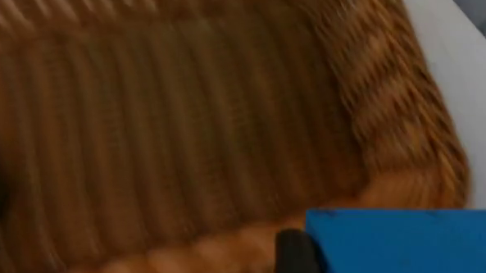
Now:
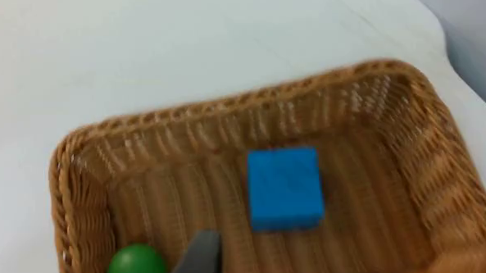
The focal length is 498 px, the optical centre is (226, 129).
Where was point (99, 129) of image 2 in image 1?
out of view
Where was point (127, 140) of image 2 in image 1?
out of view
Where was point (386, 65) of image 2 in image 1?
out of view
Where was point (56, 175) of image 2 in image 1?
out of view
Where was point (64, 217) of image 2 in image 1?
out of view
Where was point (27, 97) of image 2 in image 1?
out of view
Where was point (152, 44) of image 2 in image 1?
out of view
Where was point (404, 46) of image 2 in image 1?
out of view
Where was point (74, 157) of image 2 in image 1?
out of view
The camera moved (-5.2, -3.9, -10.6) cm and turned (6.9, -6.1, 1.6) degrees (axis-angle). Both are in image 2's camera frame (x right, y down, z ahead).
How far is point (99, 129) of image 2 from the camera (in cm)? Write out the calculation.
In image 1: out of view, so can't triangulate
Estimated depth ~ 38.0 cm
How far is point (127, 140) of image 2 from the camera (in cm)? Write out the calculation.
In image 1: out of view, so can't triangulate
Estimated depth ~ 39.3 cm
